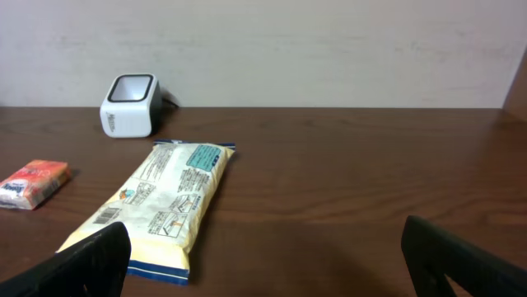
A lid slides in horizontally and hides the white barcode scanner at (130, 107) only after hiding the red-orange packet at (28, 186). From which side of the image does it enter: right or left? Left.
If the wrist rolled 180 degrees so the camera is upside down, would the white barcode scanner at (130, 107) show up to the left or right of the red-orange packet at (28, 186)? Left.
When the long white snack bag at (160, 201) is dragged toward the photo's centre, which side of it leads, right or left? Right.
